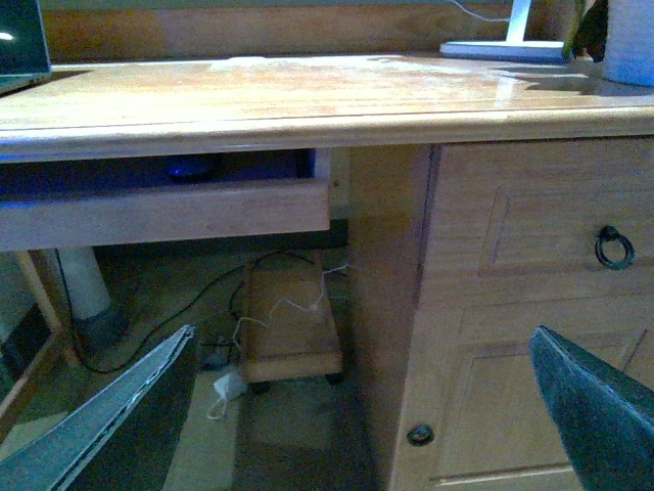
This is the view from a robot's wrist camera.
On which side, left or right, of the fingers is the shallow pull-out tray at (164, 209)?
[A] right
[B] left
[B]
Let me know the depth of the shallow pull-out tray at (164, 209).
[A] 107.9 cm
[B] 62.7 cm
[C] 21.2 cm
[D] 36.4 cm
[D]
